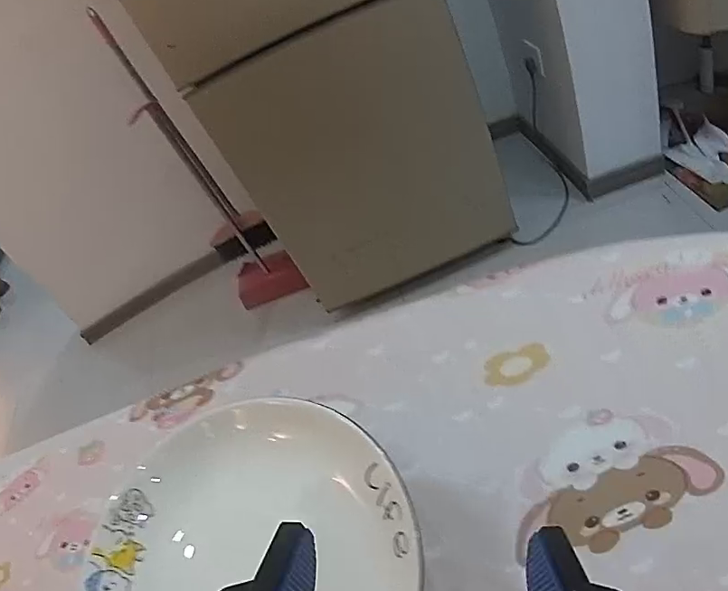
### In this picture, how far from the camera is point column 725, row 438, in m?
0.208 m

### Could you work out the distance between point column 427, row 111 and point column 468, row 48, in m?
0.615 m

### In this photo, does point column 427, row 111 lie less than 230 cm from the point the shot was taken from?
yes

